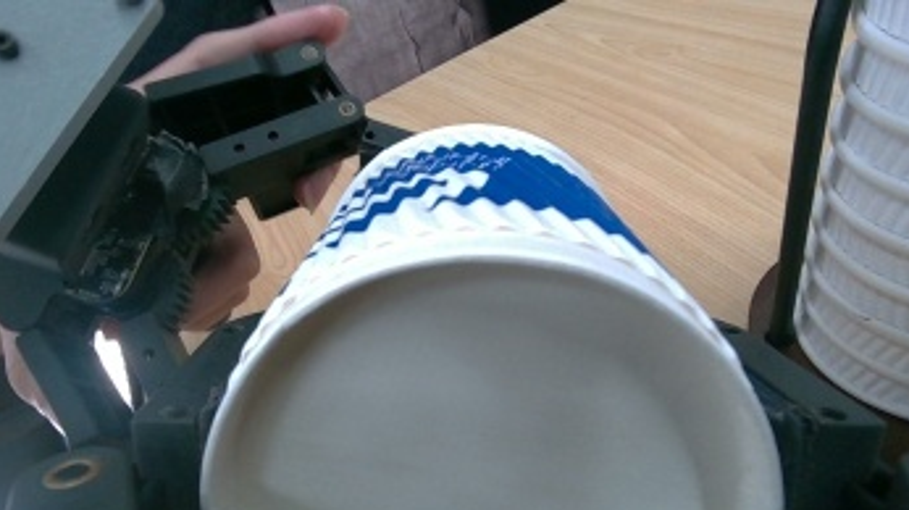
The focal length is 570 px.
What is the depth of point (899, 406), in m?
0.17
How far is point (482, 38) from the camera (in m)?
1.30
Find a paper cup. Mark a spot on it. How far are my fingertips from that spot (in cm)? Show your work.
Where the fingertips would meet: at (469, 348), depth ≈ 11.2 cm
Paper cup: at (492, 456), depth ≈ 6.1 cm
Forward = object depth - fingertip depth = 6.1 - 11.2 = -5.1 cm
Right of the fingertips ≈ -0.2 cm
Down from the fingertips ≈ 0.9 cm
Distance = sqrt(forward^2 + right^2 + down^2) = sqrt((-5.1)^2 + (-0.2)^2 + 0.9^2) = 5.2 cm
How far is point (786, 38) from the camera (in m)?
0.36
